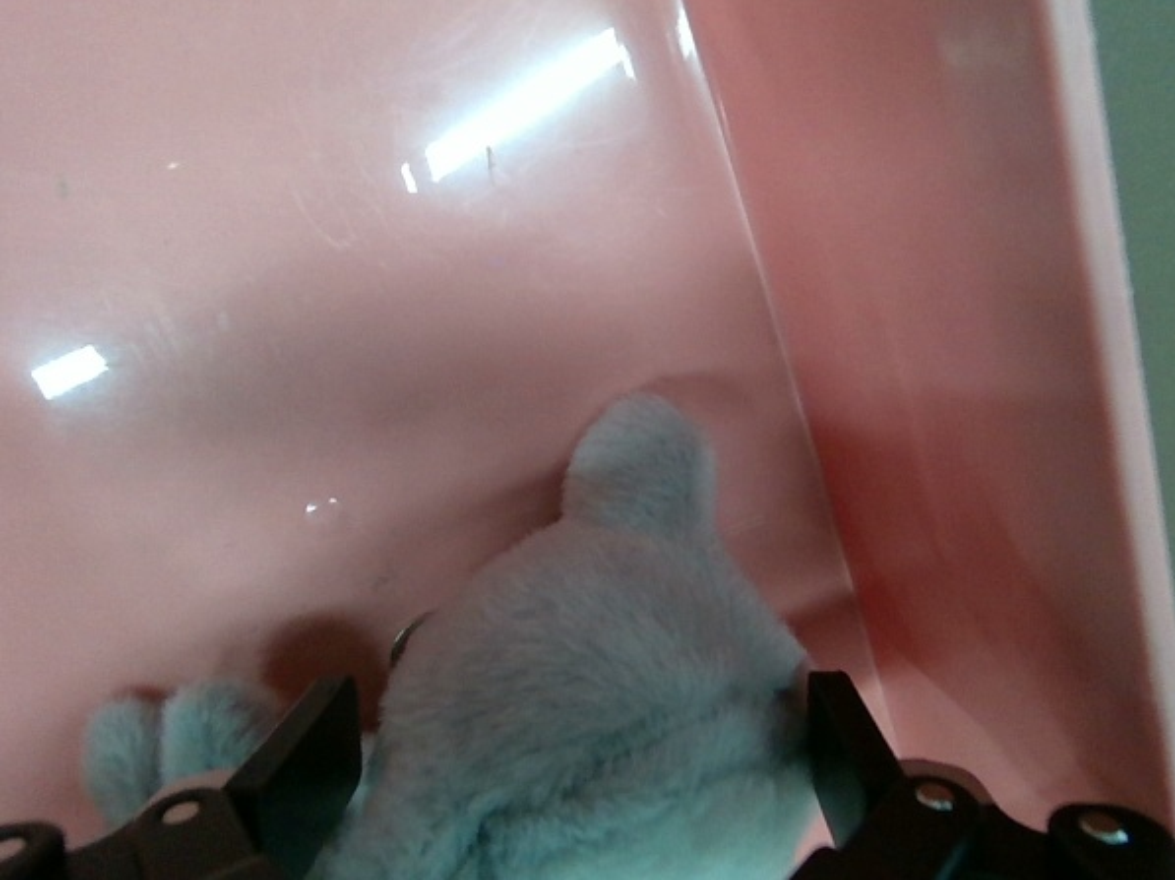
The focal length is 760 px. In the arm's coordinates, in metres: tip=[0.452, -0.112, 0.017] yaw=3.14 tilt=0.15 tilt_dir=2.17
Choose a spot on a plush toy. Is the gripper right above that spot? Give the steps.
Plush toy: at (593, 717)
Spot straight below the gripper: (581, 636)
Offset right in the image ≈ 0.001 m
Offset up in the image ≈ 0.022 m (measured parallel to the ground, though from here the point appears below the landing spot)
Image right, in the arm's axes = (cos(yaw), sin(yaw)) = (cos(3.14), sin(3.14)) = (-1.000, 0.002)
Image up, in the arm's axes = (-sin(yaw), cos(yaw)) = (-0.002, -1.000)
Move = offset right * image right + offset up * image up = 0.001 * (-1.000, 0.002) + 0.022 * (-0.002, -1.000) = (-0.001, -0.022) m
New position = tip + move = (0.452, -0.112) + (-0.001, -0.022) = (0.451, -0.134) m
Length of the move = sqrt((-0.001)^2 + (-0.022)^2) = 0.022 m
Lined up (within 0.02 m)? 0.022 >= 0.02, so no
